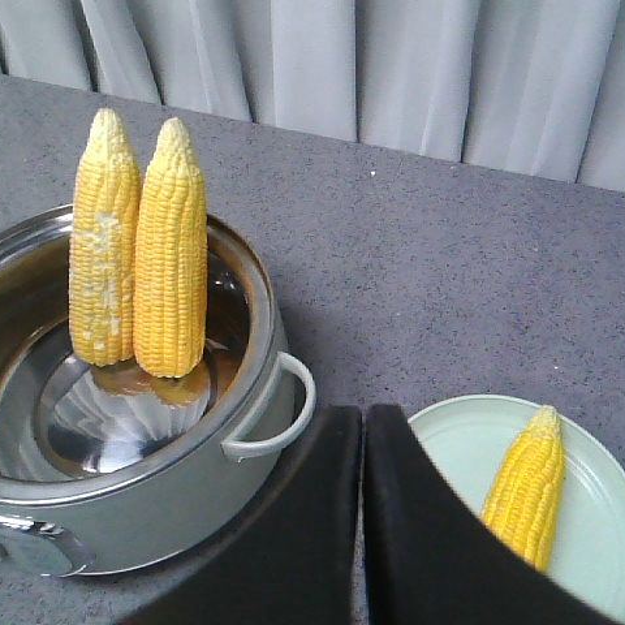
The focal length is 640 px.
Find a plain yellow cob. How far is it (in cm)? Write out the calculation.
Location: (524, 498)
Endpoints: (494, 481), (560, 490)
Apparent size = √((560 - 494)² + (490 - 481)²) = 67 px
Actual size ≈ 4.3 cm
Depth = focal length × actual size / apparent size = 640 × 4.3 / 67 = 41.1 cm
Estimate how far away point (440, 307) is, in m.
0.591
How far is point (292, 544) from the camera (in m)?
0.072
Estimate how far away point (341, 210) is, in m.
0.675
